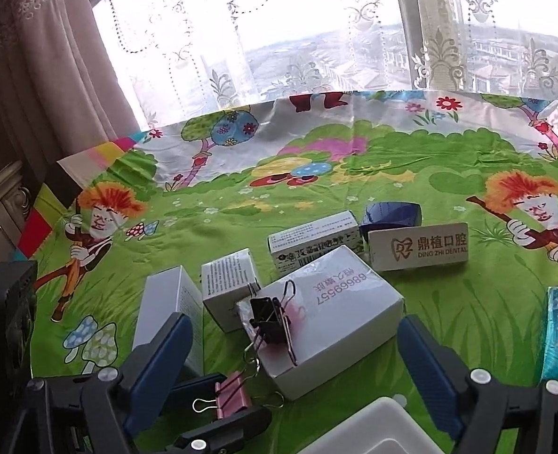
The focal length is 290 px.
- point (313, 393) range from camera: 15.4 centimeters
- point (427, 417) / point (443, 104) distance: 45.2 centimeters
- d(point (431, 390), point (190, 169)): 50.5 centimeters
